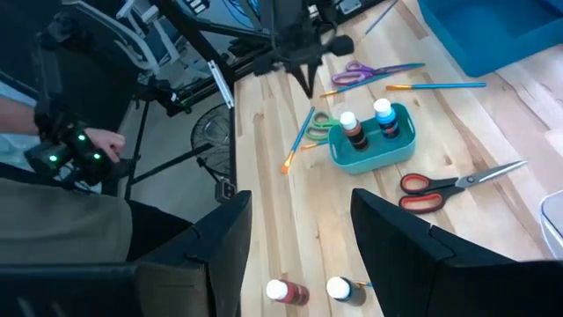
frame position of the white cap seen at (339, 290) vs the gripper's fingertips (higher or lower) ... lower
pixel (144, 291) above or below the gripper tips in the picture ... below
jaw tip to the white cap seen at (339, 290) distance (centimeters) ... 33
